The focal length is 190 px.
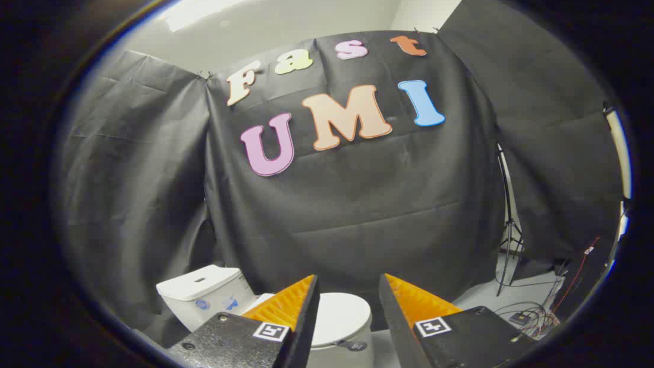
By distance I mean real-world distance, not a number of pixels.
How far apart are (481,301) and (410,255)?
0.454m

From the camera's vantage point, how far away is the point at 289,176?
0.820m

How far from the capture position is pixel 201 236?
713 millimetres

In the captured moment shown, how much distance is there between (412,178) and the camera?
69.3 centimetres

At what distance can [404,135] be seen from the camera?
731 millimetres

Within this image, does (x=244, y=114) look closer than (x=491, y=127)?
No

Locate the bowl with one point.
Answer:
(340,359)

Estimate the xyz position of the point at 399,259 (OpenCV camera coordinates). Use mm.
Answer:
(276, 337, 650)

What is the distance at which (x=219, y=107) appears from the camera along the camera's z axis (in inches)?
41.33

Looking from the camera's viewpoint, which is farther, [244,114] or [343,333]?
[244,114]

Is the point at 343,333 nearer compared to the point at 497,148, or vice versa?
the point at 343,333

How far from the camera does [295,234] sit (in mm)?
765

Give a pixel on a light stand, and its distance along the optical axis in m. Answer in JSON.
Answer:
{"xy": [509, 227], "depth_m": 0.577}

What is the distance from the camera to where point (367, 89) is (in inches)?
31.92

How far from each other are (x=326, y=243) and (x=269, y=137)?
2.043 feet

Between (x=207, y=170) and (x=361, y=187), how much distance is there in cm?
80.4

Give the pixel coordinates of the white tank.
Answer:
(203, 293)

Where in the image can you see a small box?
(528,318)

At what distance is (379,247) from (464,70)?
118.6 centimetres

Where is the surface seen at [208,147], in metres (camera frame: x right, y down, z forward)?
(-0.694, -0.247, 0.932)

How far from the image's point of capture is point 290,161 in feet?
2.733
